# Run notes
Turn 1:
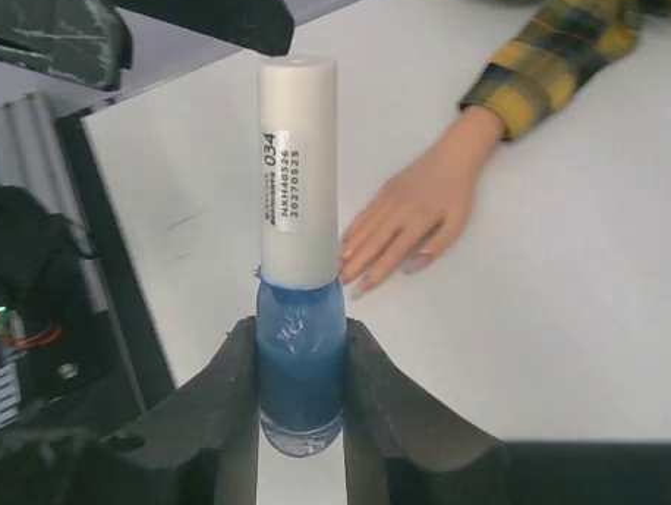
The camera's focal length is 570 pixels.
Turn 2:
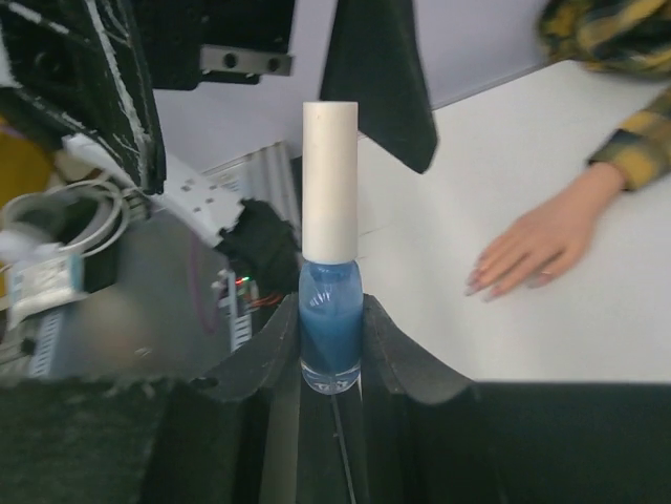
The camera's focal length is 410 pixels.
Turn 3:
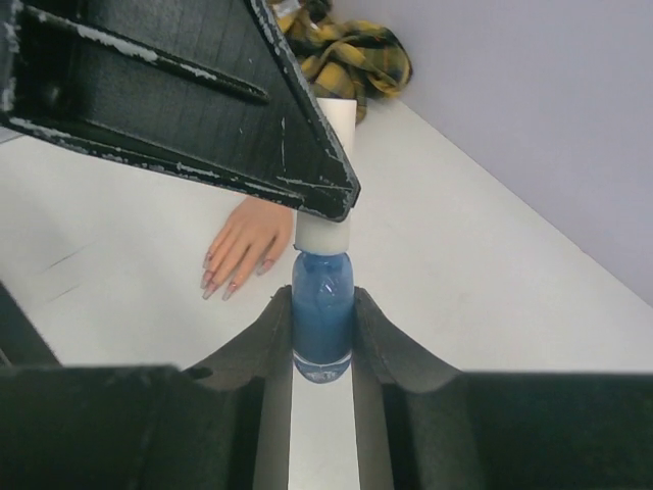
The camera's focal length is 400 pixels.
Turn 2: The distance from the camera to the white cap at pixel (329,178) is 11 cm.
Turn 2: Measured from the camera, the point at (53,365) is 67 cm away.
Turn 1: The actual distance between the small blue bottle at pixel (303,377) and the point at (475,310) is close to 41 cm.
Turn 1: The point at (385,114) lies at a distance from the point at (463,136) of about 11 cm.
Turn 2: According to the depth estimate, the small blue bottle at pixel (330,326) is 13 cm from the camera.
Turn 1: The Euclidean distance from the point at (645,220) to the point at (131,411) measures 50 cm.
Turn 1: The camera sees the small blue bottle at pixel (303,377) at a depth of 12 cm.
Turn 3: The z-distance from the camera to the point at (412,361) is 8 cm.
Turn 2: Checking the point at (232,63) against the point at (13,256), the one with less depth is the point at (232,63).
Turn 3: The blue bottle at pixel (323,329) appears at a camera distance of 12 cm.
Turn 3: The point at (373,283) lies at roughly 56 cm from the camera.
